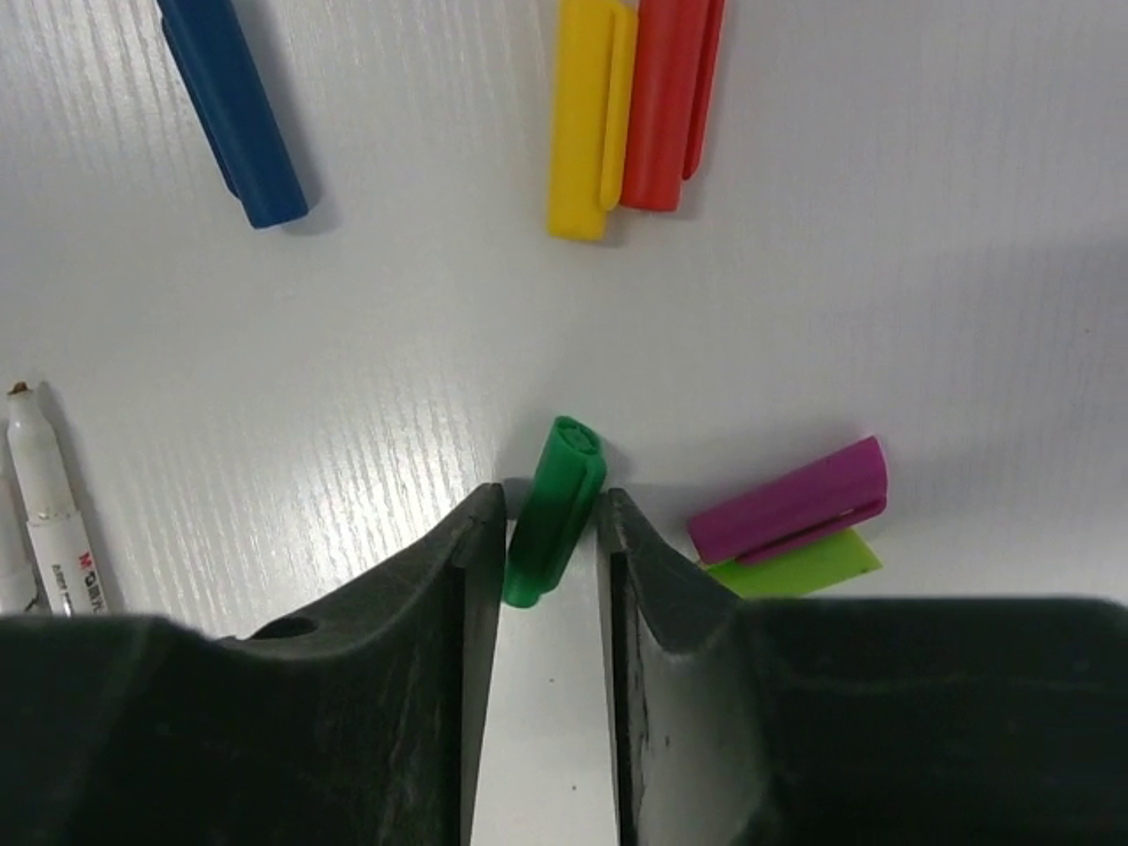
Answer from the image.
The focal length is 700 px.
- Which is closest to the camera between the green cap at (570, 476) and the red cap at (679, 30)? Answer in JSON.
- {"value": "red cap"}
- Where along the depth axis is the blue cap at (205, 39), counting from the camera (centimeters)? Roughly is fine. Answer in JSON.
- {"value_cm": 12}
